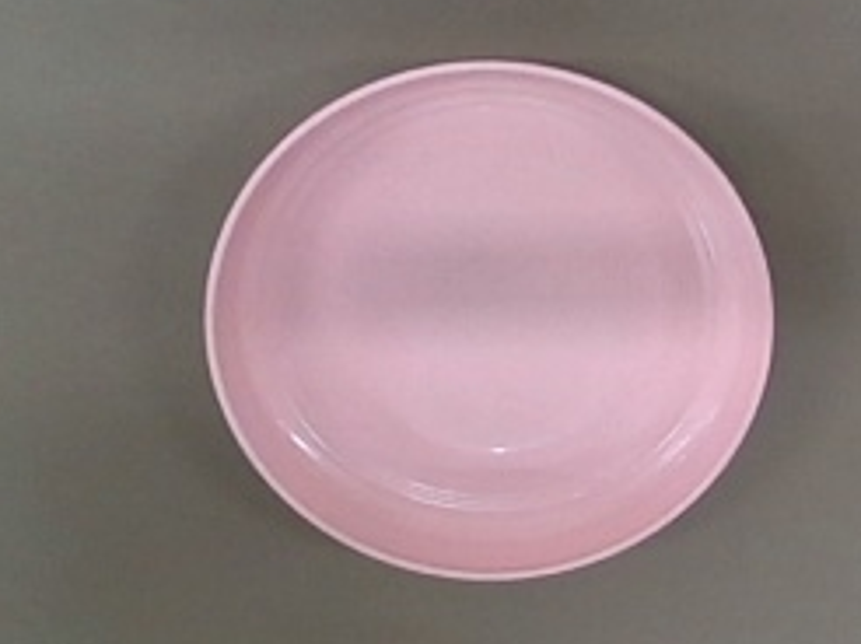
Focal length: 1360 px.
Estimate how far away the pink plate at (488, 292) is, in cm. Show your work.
Physical span ≈ 19.8 cm
Edge pixels: (208, 322), (771, 322)
Span in the image = 771 - 208 = 563 px
Distance = focal length * physical span / span in the image = 1360 * 19.8 / 563 = 47.8 cm
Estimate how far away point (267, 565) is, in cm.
52.6
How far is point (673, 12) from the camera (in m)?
0.47
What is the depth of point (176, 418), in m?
0.51
